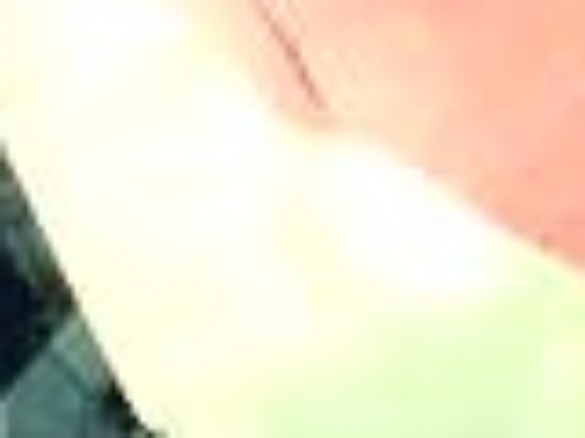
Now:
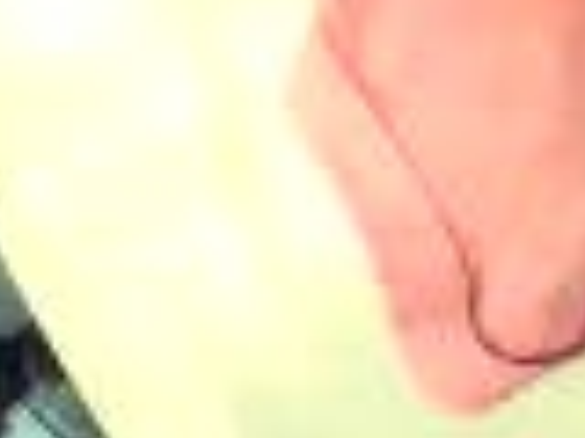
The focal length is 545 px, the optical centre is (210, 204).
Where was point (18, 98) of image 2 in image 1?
[45, 27]
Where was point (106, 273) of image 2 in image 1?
[114, 186]
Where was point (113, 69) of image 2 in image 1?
out of view
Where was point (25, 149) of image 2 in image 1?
[50, 74]
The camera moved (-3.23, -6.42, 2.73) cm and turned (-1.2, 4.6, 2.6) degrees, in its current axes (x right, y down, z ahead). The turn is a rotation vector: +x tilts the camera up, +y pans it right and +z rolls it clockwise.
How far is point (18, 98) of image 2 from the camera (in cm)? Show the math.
Same point in image 1: (45, 27)
Lens distortion: too large to triangulate
Depth ≈ 34.8 cm
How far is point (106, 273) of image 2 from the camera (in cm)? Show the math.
Same point in image 1: (114, 186)
Lens distortion: small
With the camera's turn undone = (114, 186) rotated by (1.2, -4.6, -2.6) degrees = (67, 180)
Disparity in y = 180 − 273 = -93 px
Pixels from centre = 180 − 204 = -24 px
Depth = (focal length × move down − pixels from centre × move ahead) ÷ disparity = (545 × (-6.42) − (-24) × 2.73) ÷ (-93) = (-3498.9 − (-65.52)) ÷ (-93) = -3433.38 ÷ (-93) = 36.9 cm
